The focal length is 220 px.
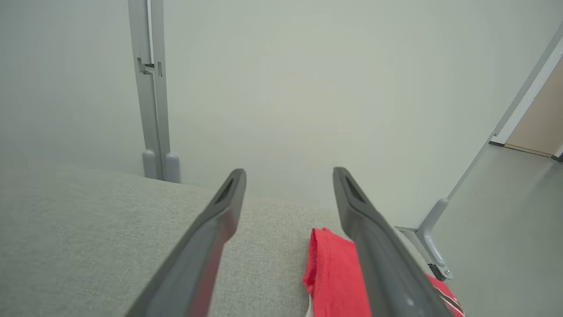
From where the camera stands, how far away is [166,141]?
651mm

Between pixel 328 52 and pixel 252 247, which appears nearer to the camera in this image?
pixel 252 247

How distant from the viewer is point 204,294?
0.061 metres

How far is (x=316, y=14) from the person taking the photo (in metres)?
0.496

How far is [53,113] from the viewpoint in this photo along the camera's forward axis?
0.601m

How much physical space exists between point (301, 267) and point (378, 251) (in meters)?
0.234

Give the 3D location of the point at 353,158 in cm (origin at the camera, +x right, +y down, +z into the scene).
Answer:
(22.7, 0.3, 67.4)

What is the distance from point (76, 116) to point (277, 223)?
2.244 ft

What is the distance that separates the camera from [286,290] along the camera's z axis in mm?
243

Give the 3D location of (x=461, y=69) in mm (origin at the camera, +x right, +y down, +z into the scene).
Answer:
(475, -230, 552)

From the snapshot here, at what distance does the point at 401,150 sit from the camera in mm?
663

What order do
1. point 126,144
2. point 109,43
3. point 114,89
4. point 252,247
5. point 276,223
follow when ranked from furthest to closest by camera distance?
point 126,144, point 114,89, point 109,43, point 276,223, point 252,247

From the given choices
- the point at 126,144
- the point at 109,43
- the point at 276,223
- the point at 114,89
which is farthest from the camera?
the point at 126,144

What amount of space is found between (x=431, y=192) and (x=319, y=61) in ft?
1.931

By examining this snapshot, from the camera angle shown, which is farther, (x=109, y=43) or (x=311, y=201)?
(x=311, y=201)

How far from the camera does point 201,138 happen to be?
0.643m

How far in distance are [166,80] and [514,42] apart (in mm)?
910

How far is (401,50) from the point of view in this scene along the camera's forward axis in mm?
533

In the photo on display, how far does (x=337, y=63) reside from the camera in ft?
1.788

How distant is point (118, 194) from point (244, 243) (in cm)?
20.4

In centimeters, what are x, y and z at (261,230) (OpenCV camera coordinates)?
(-2.8, 10.6, 31.5)

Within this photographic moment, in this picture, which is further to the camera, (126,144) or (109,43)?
(126,144)

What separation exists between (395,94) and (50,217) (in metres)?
0.722
